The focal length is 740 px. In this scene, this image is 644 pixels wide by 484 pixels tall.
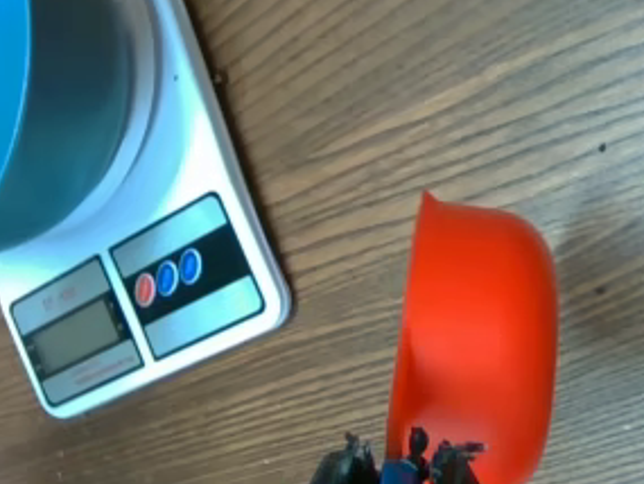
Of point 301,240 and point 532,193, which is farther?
point 301,240

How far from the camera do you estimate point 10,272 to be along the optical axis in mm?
381

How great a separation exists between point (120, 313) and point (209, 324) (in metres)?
0.048

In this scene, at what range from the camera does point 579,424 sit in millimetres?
258

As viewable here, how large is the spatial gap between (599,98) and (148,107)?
0.184 m

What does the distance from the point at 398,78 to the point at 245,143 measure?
0.079 metres

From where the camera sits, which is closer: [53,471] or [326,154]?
[326,154]

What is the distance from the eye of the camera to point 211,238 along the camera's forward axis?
31.9 centimetres

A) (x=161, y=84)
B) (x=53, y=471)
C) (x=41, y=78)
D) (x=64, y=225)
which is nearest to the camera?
(x=41, y=78)

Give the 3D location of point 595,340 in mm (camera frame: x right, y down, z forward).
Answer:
(98, 35, 254)

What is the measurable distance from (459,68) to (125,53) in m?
0.133

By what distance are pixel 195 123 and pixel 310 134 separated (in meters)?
0.049

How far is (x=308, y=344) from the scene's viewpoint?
319 millimetres

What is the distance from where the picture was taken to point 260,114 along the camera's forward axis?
0.330 metres

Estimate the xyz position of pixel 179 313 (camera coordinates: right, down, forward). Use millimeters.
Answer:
(-61, 31, 333)

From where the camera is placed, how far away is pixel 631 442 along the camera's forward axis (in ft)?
0.815

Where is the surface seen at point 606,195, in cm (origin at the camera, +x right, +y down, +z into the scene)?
(10.2, -1.6, 25.1)

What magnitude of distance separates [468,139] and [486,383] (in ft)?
0.519

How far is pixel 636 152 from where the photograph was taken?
0.245m

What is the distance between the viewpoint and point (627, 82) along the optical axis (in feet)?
0.808

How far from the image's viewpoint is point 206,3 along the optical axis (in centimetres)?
34.5

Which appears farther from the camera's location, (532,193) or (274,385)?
(274,385)

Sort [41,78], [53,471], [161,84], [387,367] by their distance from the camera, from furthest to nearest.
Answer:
[53,471]
[161,84]
[387,367]
[41,78]
